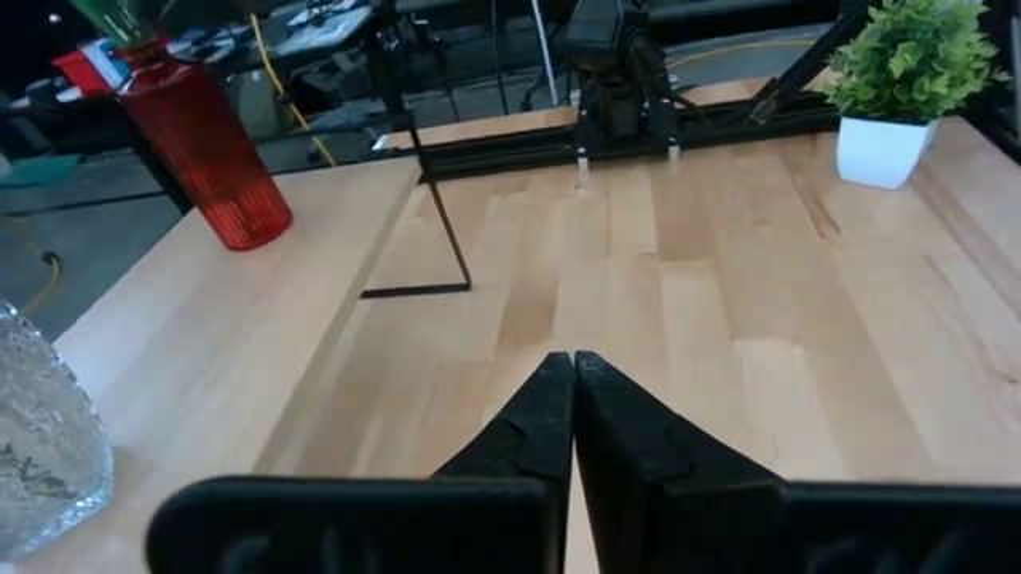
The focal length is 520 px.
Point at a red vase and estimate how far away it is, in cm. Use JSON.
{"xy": [171, 98], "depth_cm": 29.5}
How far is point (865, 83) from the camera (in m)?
0.44
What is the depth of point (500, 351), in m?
0.44
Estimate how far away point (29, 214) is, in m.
3.20
